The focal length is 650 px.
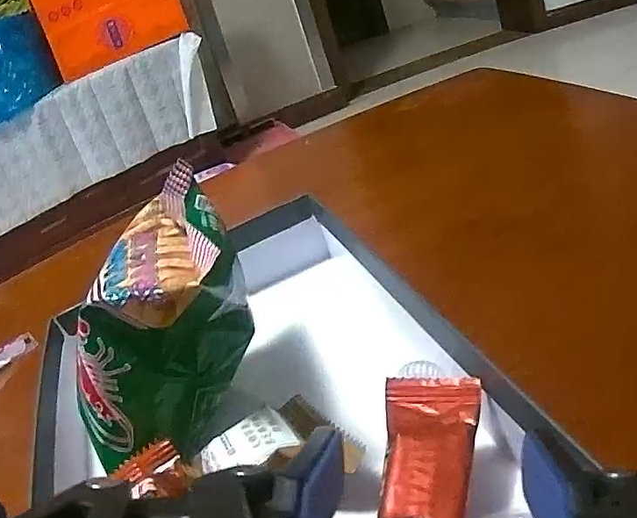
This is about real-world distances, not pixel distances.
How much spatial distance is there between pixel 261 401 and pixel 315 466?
190mm

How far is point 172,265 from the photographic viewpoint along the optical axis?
226 millimetres

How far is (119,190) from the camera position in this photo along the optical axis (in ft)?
6.397

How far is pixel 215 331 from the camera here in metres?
0.255

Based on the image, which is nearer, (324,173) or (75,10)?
(324,173)

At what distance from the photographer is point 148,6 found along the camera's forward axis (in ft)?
5.816

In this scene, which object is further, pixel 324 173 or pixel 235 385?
pixel 324 173

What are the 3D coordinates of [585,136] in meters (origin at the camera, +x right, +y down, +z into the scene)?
(0.188, -0.089, 0.433)

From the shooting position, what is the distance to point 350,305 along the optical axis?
0.336 m

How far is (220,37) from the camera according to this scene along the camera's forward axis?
2.266 meters

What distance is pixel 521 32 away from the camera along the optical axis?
2786mm

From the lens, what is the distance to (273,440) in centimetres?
22.0

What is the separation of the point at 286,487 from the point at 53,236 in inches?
79.54

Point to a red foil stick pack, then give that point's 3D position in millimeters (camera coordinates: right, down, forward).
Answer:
(422, 490), at (30, 69, 185)

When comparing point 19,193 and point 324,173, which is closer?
point 324,173

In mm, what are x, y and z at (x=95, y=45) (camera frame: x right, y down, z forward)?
(-677, -626, 1788)

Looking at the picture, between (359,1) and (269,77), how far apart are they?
1.546m

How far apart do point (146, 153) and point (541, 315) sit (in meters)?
1.799
